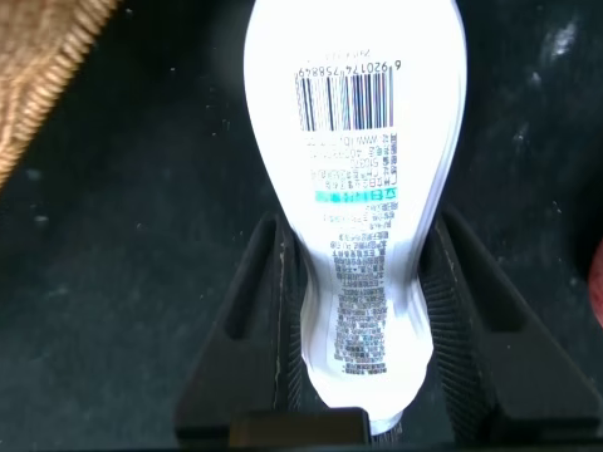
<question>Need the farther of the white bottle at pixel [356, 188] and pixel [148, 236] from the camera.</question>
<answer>Pixel [148, 236]</answer>
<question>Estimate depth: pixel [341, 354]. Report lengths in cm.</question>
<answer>Around 11.5 cm</answer>
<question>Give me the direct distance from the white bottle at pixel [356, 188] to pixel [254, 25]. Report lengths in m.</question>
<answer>Around 0.040 m</answer>
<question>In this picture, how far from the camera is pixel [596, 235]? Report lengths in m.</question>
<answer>Around 0.141 m</answer>
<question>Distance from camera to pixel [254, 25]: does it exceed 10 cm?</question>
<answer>No</answer>
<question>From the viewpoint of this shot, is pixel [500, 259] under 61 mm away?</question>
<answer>No</answer>
